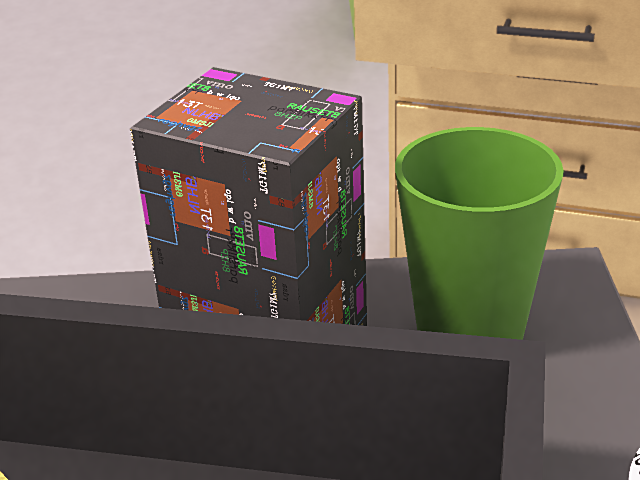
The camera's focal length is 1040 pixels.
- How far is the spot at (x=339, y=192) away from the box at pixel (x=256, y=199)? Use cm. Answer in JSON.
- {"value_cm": 4.4}
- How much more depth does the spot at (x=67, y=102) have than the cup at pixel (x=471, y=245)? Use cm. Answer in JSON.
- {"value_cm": 214.4}
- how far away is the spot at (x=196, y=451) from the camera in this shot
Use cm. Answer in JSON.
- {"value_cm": 43.4}
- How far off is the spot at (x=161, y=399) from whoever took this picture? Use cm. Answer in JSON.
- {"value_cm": 42.1}
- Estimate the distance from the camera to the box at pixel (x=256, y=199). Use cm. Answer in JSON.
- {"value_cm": 40.2}
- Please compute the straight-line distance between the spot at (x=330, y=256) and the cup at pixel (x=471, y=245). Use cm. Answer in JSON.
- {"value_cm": 5.9}
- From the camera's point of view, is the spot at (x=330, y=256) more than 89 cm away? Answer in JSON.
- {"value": false}
